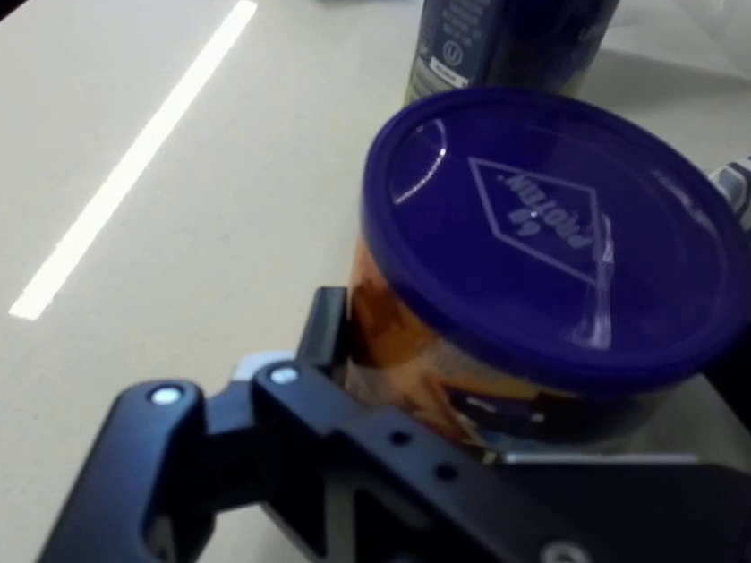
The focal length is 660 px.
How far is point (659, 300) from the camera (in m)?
0.12
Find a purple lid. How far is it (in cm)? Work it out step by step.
Position in the image: (556, 237)
Edges: (368, 156), (742, 326)
Size in pixels = √((742 − 368)² + (326 − 156)²) = 411 px
Physical size ≈ 7.8 cm
Distance = focal length × physical size ÷ size in pixels = 660 × 7.8 ÷ 411 = 12.5 cm
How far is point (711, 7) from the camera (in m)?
0.40
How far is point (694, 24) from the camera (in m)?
0.37
